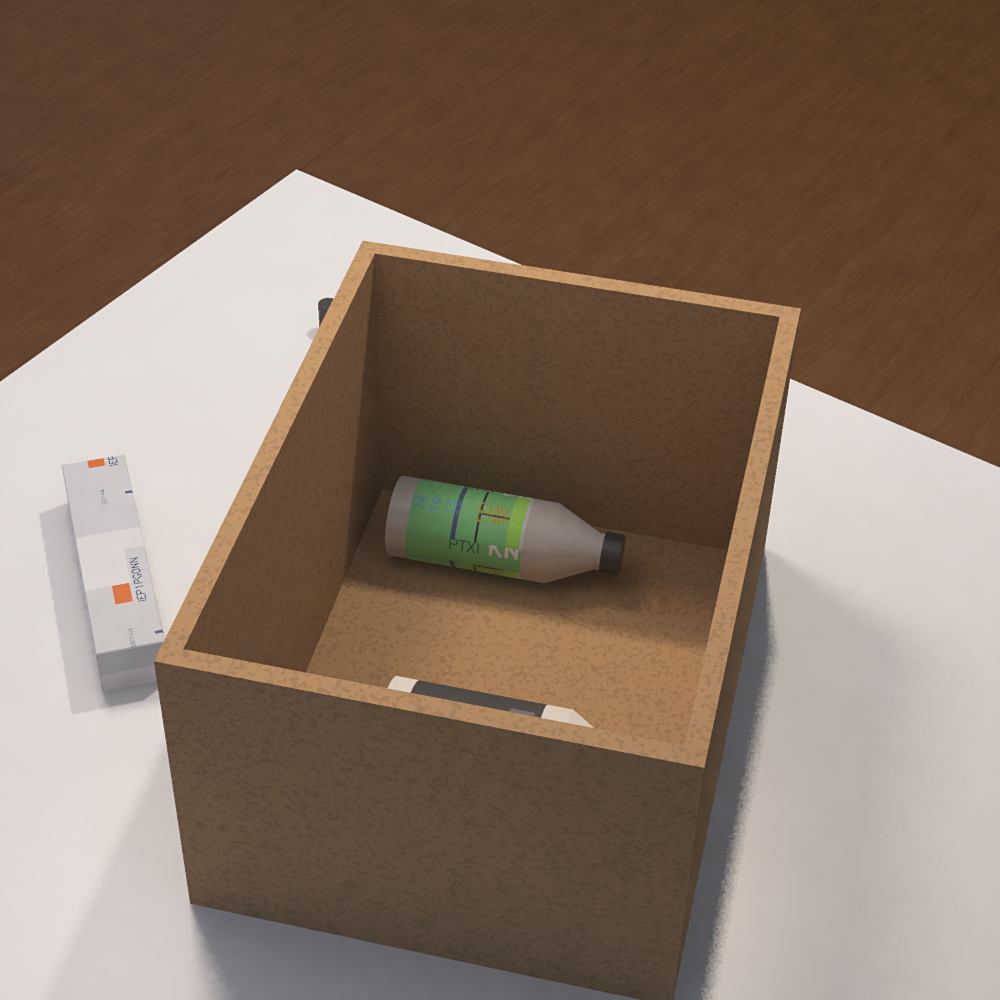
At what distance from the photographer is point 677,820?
3.486 ft

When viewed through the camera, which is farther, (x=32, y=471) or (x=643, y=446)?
(x=32, y=471)

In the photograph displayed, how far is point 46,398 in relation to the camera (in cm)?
157.5

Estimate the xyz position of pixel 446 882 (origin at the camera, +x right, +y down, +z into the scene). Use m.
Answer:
(-0.031, 0.220, 1.149)

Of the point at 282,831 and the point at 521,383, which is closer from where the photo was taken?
the point at 282,831

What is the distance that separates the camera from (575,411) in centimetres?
140.4

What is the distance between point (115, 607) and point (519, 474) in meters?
0.307

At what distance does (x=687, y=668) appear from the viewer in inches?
54.02

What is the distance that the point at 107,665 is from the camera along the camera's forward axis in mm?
1335

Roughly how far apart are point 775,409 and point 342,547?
0.340 meters

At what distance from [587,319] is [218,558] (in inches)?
13.46

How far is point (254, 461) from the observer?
1196 mm

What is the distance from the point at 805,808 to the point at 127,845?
43.3cm

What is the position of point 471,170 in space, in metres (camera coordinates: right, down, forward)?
(-0.046, -0.536, 3.252)

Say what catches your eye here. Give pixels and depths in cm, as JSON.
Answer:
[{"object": "bottle", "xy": [495, 533], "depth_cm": 139.6}]

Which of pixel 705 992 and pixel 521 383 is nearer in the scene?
pixel 705 992

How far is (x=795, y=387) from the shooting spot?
160.0cm

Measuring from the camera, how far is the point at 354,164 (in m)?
3.259
